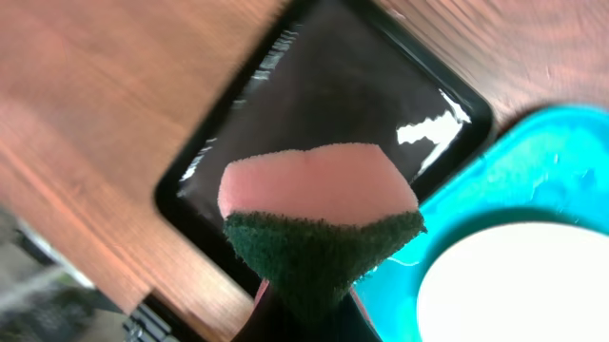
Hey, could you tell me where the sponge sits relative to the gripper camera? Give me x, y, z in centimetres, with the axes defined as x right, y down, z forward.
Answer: (0.3, 0.8, 7.3)
